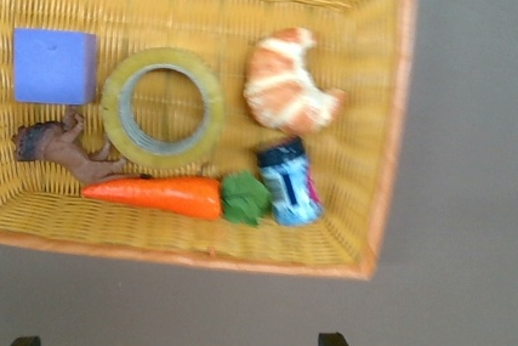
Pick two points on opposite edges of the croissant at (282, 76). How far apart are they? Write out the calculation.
True size ≈ 9.6 cm
Edge pixels: (262, 40), (314, 131)
Size in the image = √((314 − 262)² + (131 − 40)²) = 105 px
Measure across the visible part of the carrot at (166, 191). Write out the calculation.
True size ≈ 11.5 cm
Edge pixels: (106, 181), (219, 200)
Size in the image = √((219 − 106)² + (200 − 181)²) = 115 px
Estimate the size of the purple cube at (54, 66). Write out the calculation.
True size ≈ 6.8 cm
Edge pixels: (13, 66), (95, 66)
Size in the image = 95 − 13 = 82 px
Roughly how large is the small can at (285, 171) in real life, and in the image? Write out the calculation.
True size ≈ 8.0 cm
Edge pixels: (276, 143), (302, 224)
Size in the image = √((302 − 276)² + (224 − 143)²) = 85 px
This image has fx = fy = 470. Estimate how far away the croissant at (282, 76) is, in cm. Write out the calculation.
Depth = focal length × true size / size in the image = 470 × 9.6 / 105 = 43.0 cm
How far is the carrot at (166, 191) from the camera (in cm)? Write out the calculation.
Depth = focal length × true size / size in the image = 470 × 11.5 / 115 = 47.0 cm
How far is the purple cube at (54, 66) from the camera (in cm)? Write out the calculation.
Depth = focal length × true size / size in the image = 470 × 6.8 / 82 = 39.0 cm
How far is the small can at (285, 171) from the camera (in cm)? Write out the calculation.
Depth = focal length × true size / size in the image = 470 × 8.0 / 85 = 44.2 cm
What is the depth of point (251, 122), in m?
0.468
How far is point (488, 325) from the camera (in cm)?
51.7
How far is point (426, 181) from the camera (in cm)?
48.2
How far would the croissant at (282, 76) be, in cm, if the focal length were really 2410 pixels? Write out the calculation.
Depth = focal length × true size / size in the image = 2410 × 9.6 / 105 = 220.3 cm
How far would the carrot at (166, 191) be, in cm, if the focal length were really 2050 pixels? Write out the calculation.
Depth = focal length × true size / size in the image = 2050 × 11.5 / 115 = 205.0 cm
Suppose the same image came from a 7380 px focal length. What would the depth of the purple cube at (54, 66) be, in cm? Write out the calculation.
Depth = focal length × true size / size in the image = 7380 × 6.8 / 82 = 612.0 cm
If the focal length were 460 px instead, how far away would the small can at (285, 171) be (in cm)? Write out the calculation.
Depth = focal length × true size / size in the image = 460 × 8.0 / 85 = 43.3 cm
